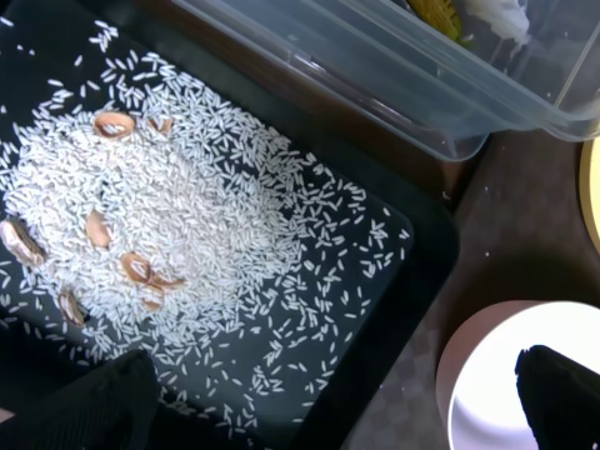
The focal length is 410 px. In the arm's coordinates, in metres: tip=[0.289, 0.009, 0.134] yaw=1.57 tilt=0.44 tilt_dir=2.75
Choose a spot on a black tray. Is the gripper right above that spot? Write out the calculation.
Black tray: pixel (33, 376)
Spot straight below the gripper: (289, 271)
Gap right in the picture ≈ -0.134 m
Gap up in the picture ≈ -0.052 m
Picture right, in the arm's axes = (cos(yaw), sin(yaw)) = (cos(1.57), sin(1.57)) = (0.001, 1.000)
Picture up, in the arm's axes = (-sin(yaw), cos(yaw)) = (-1.000, 0.001)
Move = gap right × picture right + gap up × picture up = -0.134 × (0.001, 1.000) + (-0.052) × (-1.000, 0.001) = (0.052, -0.134) m
Target = tip + move = (0.289, 0.009) + (0.052, -0.134) = (0.341, -0.125) m
Distance to move = √(0.052² + (-0.134)²) = 0.144 m
Lined up (within 0.02 m)? 0.144 ≥ 0.02, so no
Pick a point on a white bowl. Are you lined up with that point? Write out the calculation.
White bowl: pixel (565, 325)
Spot straight below the gripper: (289, 271)
Gap right in the picture ≈ 0.162 m
Gap up in the picture ≈ -0.032 m
Picture right, in the arm's axes = (cos(yaw), sin(yaw)) = (cos(1.57), sin(1.57)) = (0.001, 1.000)
Picture up, in the arm's axes = (-sin(yaw), cos(yaw)) = (-1.000, 0.001)
Move = gap right × picture right + gap up × picture up = 0.162 × (0.001, 1.000) + (-0.032) × (-1.000, 0.001) = (0.032, 0.162) m
Target = tip + move = (0.289, 0.009) + (0.032, 0.162) = (0.321, 0.171) m
Distance to move = √(0.032² + 0.162²) = 0.165 m
Lined up (within 0.02 m)? 0.165 ≥ 0.02, so no
